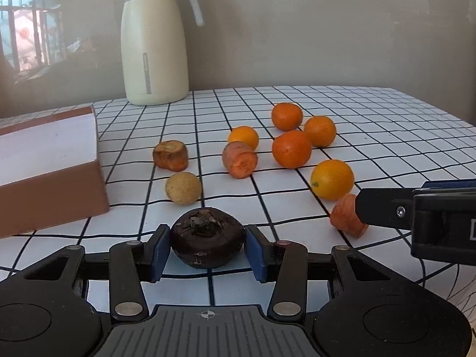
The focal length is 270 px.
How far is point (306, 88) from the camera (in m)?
0.588
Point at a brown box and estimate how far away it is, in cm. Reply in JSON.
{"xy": [53, 152], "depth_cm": 32.2}
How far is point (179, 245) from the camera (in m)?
0.140
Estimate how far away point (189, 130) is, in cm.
37.0
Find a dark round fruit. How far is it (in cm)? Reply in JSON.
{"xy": [207, 236], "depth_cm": 13.8}
